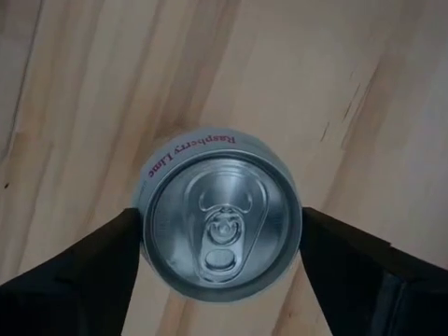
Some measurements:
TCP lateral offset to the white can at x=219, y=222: 0.1 cm right.
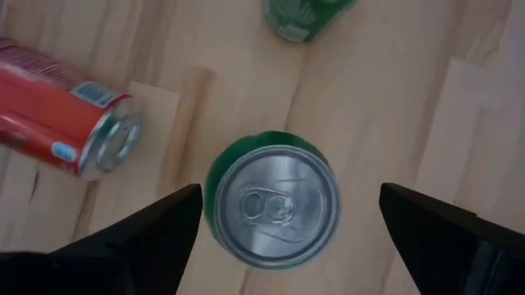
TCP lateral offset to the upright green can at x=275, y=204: 0.6 cm left.
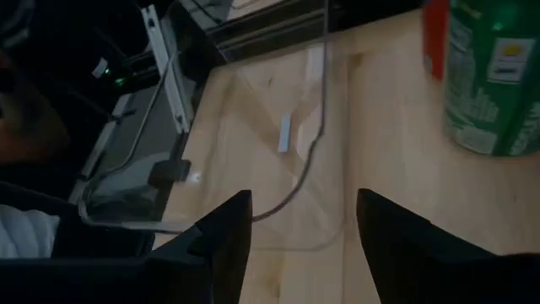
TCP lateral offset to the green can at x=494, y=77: 9.7 cm right.
